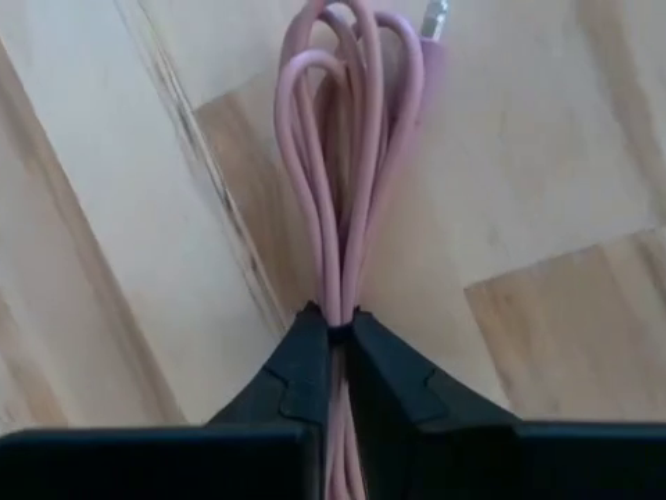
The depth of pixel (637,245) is 8 centimeters.
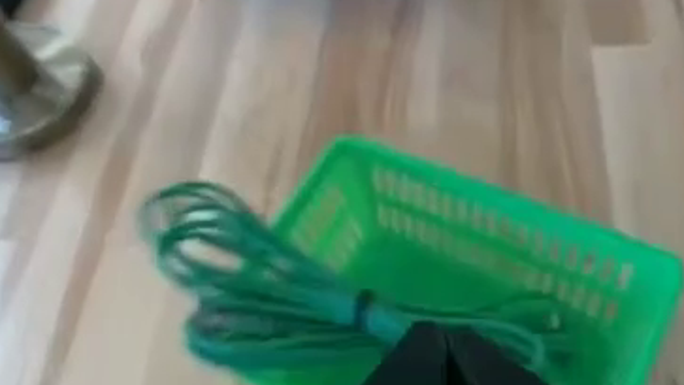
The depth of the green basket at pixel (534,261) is 24 centimeters.
